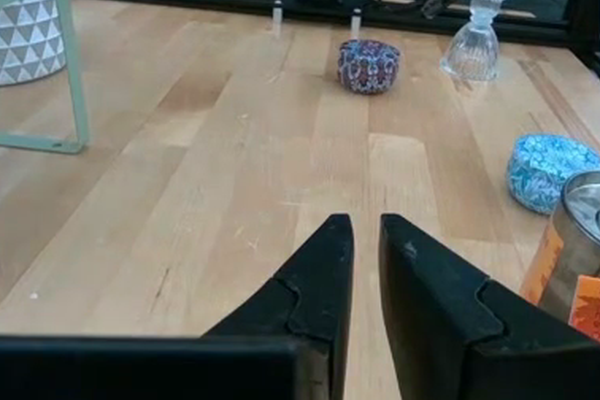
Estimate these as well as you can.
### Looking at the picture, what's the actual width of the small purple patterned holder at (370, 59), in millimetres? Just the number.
60

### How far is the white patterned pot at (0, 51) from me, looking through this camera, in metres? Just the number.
0.455

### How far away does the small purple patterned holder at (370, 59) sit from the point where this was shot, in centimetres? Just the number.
50.6

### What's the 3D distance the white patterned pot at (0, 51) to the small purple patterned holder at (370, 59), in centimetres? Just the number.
33.9

